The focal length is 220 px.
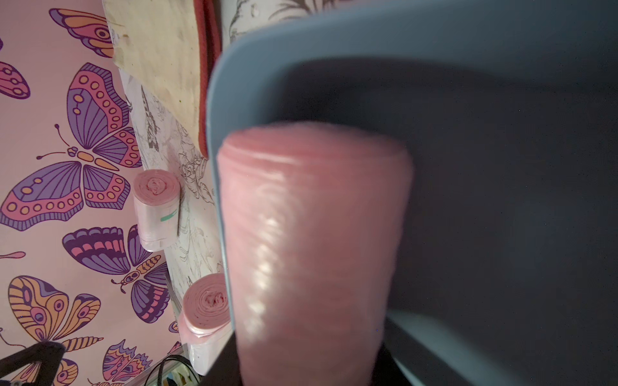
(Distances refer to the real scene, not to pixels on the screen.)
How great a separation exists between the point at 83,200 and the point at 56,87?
0.19 meters

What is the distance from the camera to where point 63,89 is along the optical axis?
0.37 metres

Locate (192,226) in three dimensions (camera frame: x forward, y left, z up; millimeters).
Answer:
(269, 138, -44)

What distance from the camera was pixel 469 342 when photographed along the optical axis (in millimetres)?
63

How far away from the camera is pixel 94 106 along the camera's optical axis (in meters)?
0.40

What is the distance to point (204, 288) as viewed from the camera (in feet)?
0.63

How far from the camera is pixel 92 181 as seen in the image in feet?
1.42

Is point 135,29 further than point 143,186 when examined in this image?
No

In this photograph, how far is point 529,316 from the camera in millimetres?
52

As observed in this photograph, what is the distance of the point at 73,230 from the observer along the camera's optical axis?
0.43m

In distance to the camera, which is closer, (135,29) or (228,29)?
(228,29)

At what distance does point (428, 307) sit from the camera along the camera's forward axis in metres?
0.07

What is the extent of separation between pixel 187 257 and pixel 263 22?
33.4 cm

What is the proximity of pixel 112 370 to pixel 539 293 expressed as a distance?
88.1cm

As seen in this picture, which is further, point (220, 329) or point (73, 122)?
point (73, 122)

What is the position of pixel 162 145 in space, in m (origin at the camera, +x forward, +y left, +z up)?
(0.276, 0.179, 0.051)

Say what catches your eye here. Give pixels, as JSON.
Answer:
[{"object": "blue-grey storage box", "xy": [368, 50]}]

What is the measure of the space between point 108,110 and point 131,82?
162 millimetres
